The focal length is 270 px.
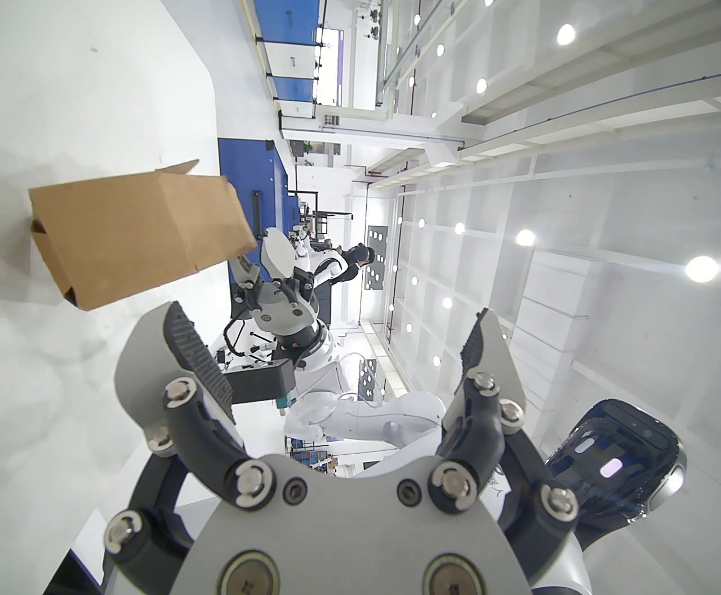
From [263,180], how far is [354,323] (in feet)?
22.292

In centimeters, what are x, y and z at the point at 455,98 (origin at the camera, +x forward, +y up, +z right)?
(489.7, 388.3, 196.9)

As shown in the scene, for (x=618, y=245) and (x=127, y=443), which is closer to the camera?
(x=127, y=443)

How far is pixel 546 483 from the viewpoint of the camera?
6.8 cm

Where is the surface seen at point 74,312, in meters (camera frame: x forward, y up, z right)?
(0.237, -0.008, -0.260)

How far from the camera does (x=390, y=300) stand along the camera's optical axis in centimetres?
770.8

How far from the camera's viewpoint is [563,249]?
3.772 metres

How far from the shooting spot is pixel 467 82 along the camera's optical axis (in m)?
4.608

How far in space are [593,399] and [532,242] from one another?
8.248 feet

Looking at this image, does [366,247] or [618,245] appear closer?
[366,247]

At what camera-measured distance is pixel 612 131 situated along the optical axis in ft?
9.847

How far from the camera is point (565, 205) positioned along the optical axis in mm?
3716

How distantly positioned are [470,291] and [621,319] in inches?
88.86

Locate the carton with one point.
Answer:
(135, 236)

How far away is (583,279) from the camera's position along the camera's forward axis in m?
3.548

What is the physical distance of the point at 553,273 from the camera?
3.960m

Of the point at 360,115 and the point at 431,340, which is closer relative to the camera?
the point at 360,115

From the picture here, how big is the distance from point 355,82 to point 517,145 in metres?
3.673
